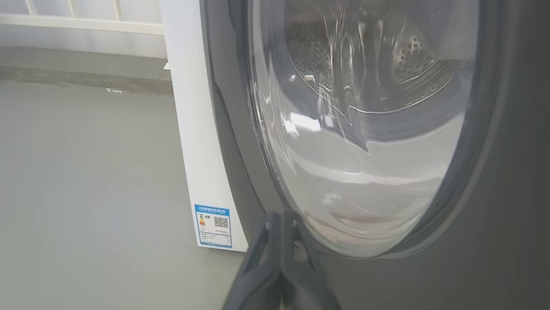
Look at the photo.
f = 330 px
What's the camera's distance to the spot at (154,130), in meters? A rough figure will do. Digits only. Answer: 1.04
Does the spot at (116,6) lie beyond 2 m of the camera? Answer: Nope
What depth does the camera see the spot at (200,268) at, in meters? A rough figure will do. Digits only. Answer: 0.63
Is the spot at (101,49) further back in the scene than the spot at (154,215)? Answer: Yep
Tell me if the spot at (37,177) is farther away than the spot at (202,254). Answer: Yep
How far is it from the spot at (154,215) over to the spot at (101,49), in meters? A rough figure will do. Digits only. Answer: 0.86
